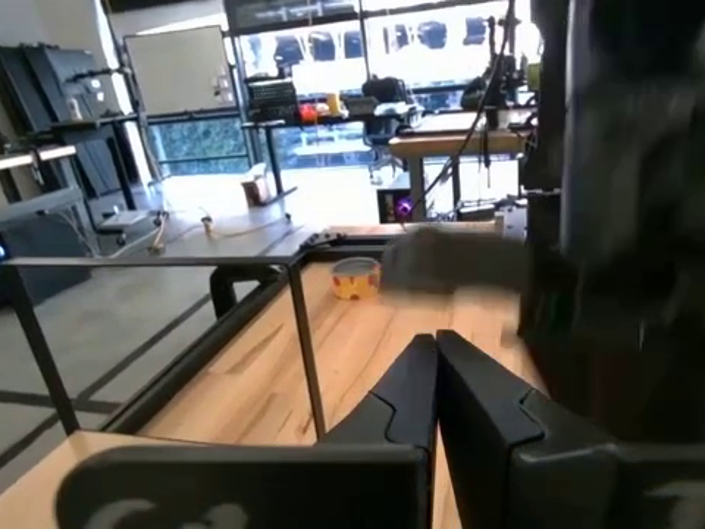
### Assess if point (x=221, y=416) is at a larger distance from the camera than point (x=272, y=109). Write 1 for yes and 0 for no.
0

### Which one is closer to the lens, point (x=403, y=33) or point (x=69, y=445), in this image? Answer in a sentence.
Between point (x=403, y=33) and point (x=69, y=445), the one closer to the camera is point (x=69, y=445).

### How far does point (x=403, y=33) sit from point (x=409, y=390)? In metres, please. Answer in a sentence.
The vector from point (x=409, y=390) to point (x=403, y=33) has a length of 4.258 meters.

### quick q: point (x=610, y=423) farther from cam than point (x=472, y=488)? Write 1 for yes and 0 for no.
1

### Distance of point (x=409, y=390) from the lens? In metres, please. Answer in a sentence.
Point (x=409, y=390) is at a depth of 0.074 meters.

